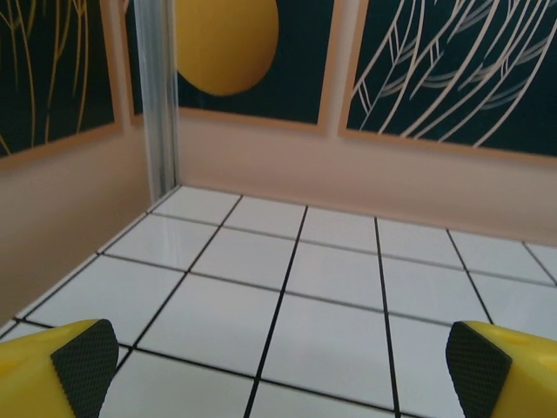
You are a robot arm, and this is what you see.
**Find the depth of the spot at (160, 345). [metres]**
Roughly 0.268 meters.

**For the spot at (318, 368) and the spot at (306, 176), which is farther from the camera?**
The spot at (306, 176).

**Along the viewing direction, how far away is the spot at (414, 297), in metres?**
Roughly 0.347 meters.

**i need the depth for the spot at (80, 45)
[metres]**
Roughly 0.365 meters.

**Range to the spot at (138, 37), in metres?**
Roughly 0.453 meters.

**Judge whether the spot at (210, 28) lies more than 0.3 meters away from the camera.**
Yes.

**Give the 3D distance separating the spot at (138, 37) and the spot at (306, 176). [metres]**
Roughly 0.301 meters.

